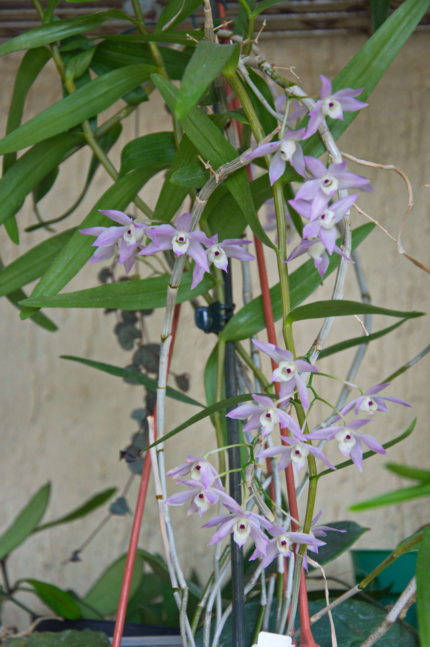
Q: The green leaf located at (x=124, y=294) — real length? No need to be exact.
A: 5 inches.
Q: Let me know the length of the black plastic clip located at (x=212, y=316). No need to be exact.
A: 1 inch.
Q: How long is the cluster of purple flowers located at (x=164, y=243) in reality? No need to be exact.
A: 4 inches.
Q: distance from the cluster of purple flowers located at (x=164, y=243) to the pale purple petal located at (x=273, y=351)? No need to be exact.
A: 3 inches.
